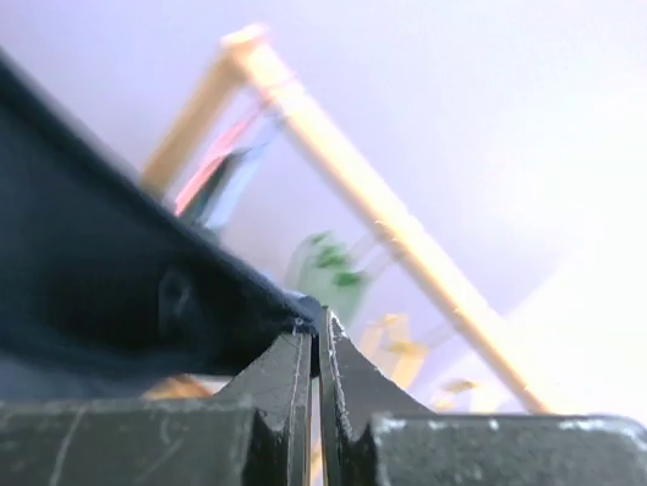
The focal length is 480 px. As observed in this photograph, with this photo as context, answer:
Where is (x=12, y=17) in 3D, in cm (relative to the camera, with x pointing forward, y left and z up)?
(77.6, 50.2, 36.4)

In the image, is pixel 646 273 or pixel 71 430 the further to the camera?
pixel 646 273

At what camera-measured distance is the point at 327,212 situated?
798 mm

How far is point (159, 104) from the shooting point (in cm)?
78.6

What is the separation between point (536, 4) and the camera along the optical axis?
66.0cm

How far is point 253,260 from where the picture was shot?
0.854m

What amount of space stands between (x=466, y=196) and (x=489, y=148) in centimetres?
8.0

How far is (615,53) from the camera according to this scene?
0.664 m

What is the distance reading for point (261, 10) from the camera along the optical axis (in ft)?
2.352

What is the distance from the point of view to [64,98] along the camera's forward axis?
808mm

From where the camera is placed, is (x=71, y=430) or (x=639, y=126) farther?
(x=639, y=126)

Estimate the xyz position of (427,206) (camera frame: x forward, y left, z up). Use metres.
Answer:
(0.778, -0.167, 0.059)

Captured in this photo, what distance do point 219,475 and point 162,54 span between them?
0.830 meters

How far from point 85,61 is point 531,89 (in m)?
0.696

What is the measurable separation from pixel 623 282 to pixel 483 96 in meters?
0.363

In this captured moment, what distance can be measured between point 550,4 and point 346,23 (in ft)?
0.916

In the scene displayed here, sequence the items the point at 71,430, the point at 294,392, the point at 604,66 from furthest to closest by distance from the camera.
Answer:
1. the point at 604,66
2. the point at 294,392
3. the point at 71,430

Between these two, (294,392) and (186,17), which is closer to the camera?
(294,392)

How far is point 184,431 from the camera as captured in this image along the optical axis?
3.2 centimetres

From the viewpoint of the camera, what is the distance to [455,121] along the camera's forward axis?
728 mm

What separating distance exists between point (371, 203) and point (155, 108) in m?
0.471

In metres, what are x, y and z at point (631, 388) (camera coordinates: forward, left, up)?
(0.737, -0.480, -0.226)

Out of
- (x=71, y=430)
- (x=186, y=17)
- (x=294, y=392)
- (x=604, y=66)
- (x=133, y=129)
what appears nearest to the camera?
(x=71, y=430)
